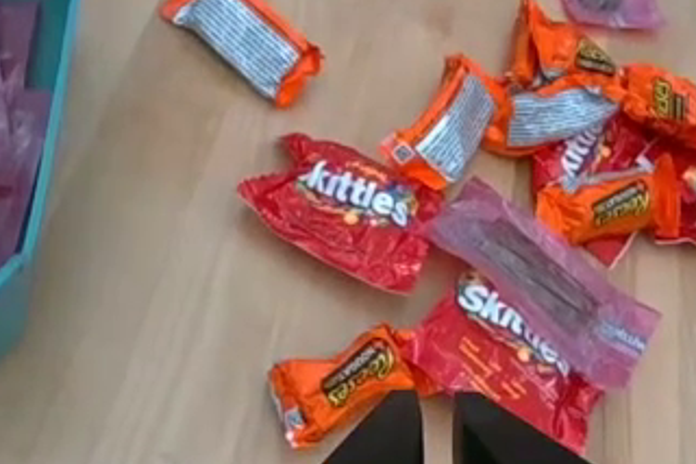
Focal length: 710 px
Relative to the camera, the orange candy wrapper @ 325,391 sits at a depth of 0.26 m.
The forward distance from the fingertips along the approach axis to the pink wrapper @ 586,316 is 0.20 m.
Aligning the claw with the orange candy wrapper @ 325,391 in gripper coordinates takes 0.03 m left and 0.06 m down.
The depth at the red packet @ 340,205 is 0.30 m.
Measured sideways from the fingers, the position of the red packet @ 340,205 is 0.03 m left.
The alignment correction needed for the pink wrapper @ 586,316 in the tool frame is 0.08 m right and 0.06 m down.
